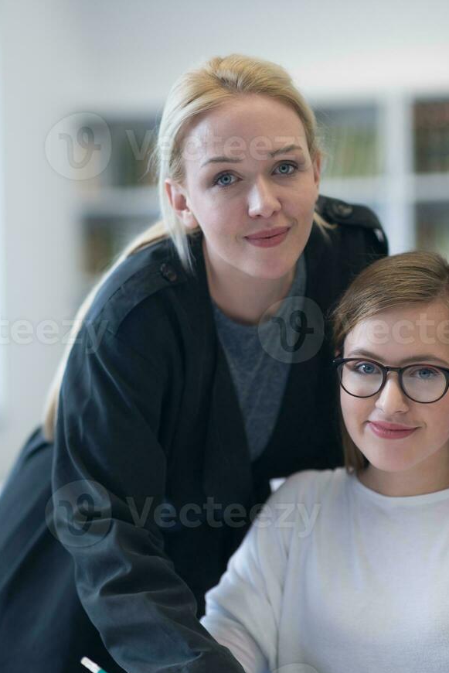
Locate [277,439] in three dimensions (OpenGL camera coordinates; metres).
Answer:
(0.09, -0.18, -1.50)

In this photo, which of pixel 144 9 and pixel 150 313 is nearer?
pixel 150 313

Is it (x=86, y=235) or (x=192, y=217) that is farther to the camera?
(x=86, y=235)

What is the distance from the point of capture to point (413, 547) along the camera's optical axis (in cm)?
121

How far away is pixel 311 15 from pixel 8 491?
2885mm

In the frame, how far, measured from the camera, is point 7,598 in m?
1.45

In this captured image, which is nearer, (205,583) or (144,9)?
(205,583)

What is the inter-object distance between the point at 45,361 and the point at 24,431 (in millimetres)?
355

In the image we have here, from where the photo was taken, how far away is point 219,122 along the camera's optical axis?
122cm

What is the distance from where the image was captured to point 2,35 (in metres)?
3.42

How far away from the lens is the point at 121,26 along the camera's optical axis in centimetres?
401

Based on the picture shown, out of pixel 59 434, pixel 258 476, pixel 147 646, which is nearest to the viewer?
pixel 147 646

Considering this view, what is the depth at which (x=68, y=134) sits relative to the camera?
3.72m

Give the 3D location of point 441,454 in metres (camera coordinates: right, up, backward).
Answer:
(0.32, -0.17, -1.24)

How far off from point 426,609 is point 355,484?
0.75 ft

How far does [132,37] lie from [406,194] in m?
1.51

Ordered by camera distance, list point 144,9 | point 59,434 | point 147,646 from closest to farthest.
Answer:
point 147,646, point 59,434, point 144,9

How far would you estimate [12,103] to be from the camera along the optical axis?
3.52 metres

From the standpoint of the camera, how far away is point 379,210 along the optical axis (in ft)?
12.2

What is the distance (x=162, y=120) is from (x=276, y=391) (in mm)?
493

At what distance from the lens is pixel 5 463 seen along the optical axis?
142 inches

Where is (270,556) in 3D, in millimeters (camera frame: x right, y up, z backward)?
(69, -332, -1286)

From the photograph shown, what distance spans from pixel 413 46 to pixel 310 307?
269 cm
